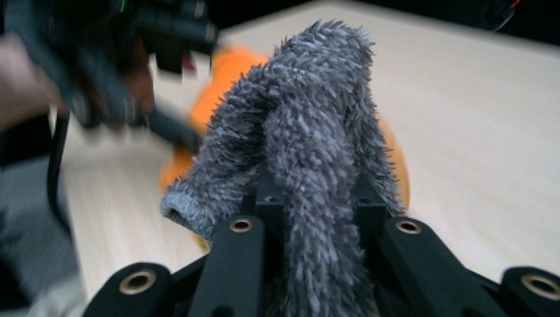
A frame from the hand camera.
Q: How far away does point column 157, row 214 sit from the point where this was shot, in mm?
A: 250 mm
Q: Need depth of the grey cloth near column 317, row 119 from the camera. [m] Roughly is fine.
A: 0.08 m
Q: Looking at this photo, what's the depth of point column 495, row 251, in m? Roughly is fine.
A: 0.20 m
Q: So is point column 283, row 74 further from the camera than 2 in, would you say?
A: yes
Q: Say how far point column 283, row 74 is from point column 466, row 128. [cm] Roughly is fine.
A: 28 cm
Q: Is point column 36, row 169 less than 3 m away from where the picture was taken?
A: yes
